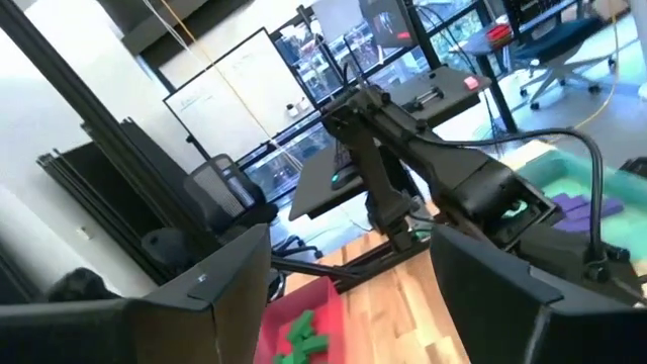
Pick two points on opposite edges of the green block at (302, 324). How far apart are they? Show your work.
True size ≈ 7.7 cm
Opposite edges: (289, 341), (313, 311)
Size in pixels = √((313 − 289)² + (341 − 311)²) = 38 px
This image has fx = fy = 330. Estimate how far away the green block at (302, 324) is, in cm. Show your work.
Depth = focal length × true size / size in pixels = 330 × 7.7 / 38 = 66.9 cm
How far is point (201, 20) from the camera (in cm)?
314.3
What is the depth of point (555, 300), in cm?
6.1
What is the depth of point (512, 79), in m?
3.10
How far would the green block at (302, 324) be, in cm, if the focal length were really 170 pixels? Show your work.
Depth = focal length × true size / size in pixels = 170 × 7.7 / 38 = 34.4 cm
